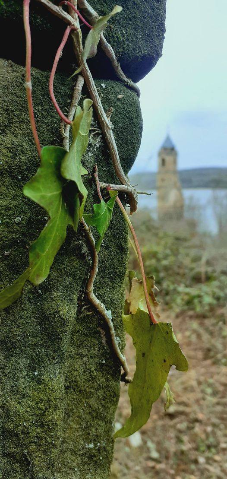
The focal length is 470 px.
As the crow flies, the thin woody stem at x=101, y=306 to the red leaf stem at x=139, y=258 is 32 mm.
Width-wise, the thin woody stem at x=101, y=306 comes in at 5 mm.
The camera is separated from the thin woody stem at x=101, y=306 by 248 mm.
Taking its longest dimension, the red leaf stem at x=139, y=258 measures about 73 mm.
